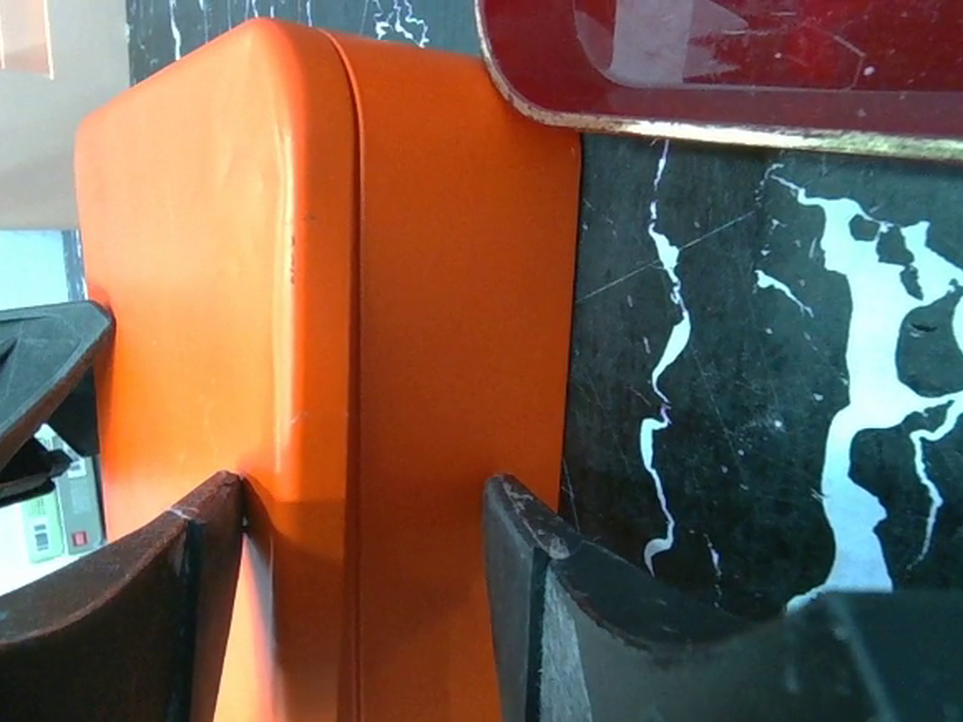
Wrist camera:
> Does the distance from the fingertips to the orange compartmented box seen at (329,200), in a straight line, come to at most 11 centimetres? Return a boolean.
True
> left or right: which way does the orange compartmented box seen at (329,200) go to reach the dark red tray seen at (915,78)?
Right.
